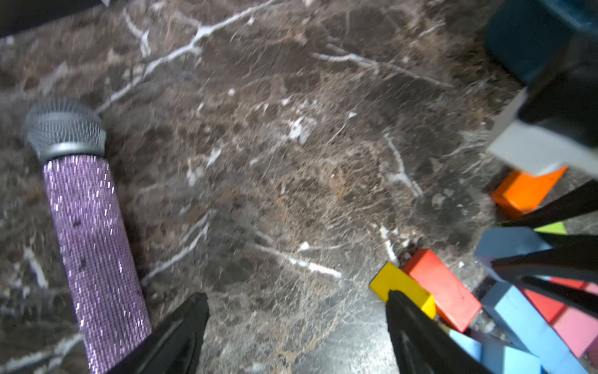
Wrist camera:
Prompt: Hey, quick one: is the yellow block at (391,279) or the low blue block at (503,242) farther from the gripper's fingertips?
Response: The low blue block.

Prompt: Comparing the purple glitter microphone with the red block at (457,305), which one lies closer to the fingertips of the gripper?
Response: The red block.

